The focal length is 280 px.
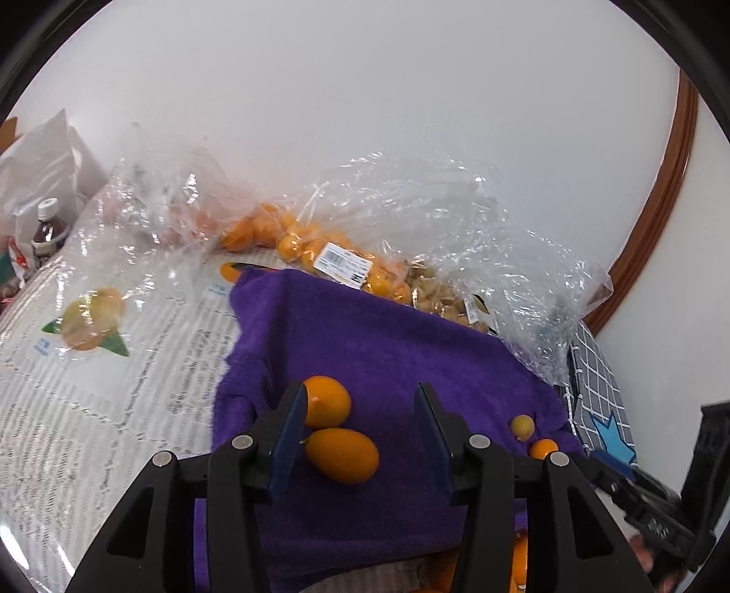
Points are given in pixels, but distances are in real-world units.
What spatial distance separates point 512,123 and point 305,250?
0.372 metres

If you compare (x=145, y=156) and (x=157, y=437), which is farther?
(x=145, y=156)

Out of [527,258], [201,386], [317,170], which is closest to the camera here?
[201,386]

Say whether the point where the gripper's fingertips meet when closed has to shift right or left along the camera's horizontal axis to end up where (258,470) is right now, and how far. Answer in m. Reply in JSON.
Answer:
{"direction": "left", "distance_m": 0.029}

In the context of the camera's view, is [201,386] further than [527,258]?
No

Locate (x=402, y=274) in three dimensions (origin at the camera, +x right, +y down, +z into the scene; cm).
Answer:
(5.1, -5.2, 33.8)

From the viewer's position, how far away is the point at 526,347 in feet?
1.032

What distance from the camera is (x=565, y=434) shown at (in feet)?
0.777

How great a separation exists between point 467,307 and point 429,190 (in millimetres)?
158

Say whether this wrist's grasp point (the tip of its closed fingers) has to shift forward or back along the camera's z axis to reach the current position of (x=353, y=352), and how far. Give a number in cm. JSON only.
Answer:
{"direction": "forward", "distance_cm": 10.9}

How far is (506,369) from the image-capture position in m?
0.305

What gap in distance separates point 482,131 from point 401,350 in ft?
1.123

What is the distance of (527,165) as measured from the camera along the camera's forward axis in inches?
13.91

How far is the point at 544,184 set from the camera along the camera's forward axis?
1.228 feet

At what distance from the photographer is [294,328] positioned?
0.220 meters

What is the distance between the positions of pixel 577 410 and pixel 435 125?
1.472ft

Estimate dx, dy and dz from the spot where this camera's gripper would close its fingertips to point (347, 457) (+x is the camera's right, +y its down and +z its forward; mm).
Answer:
(-7, 42, 9)

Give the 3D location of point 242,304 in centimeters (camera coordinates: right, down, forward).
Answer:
(-9.7, -1.0, 21.7)

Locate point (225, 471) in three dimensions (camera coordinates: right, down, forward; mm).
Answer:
(-37, 42, 61)

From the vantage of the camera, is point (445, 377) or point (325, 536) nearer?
point (325, 536)

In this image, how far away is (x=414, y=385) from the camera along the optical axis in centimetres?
24.1

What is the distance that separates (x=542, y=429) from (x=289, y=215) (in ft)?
1.258

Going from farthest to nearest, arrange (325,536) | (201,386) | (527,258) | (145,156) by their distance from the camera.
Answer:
(527,258) → (145,156) → (201,386) → (325,536)

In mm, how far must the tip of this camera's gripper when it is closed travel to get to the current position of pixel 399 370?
123

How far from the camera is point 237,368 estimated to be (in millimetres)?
129

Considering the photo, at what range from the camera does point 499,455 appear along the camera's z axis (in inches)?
2.69

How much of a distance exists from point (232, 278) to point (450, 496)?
25.1 centimetres
